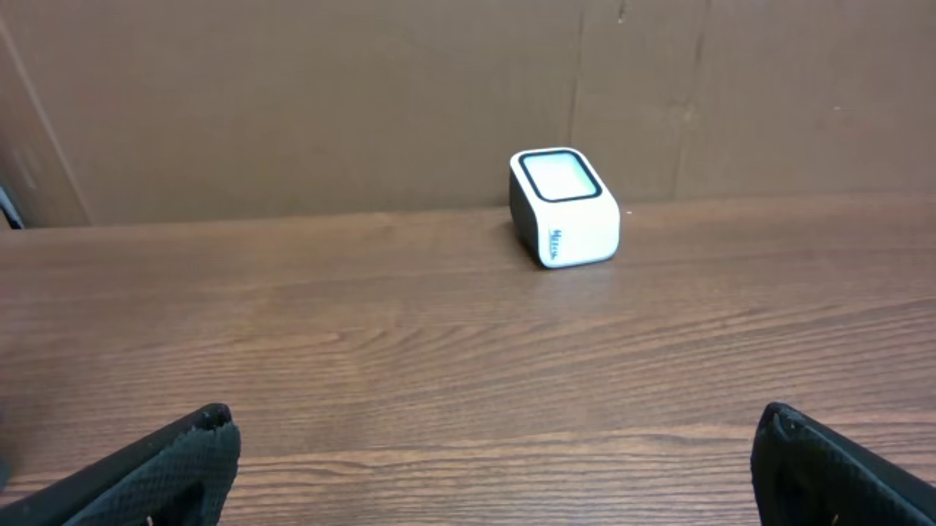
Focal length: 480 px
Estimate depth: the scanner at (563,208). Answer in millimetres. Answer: It's about 466 millimetres away.
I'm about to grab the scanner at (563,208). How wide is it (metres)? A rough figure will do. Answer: Probably around 0.11 metres.
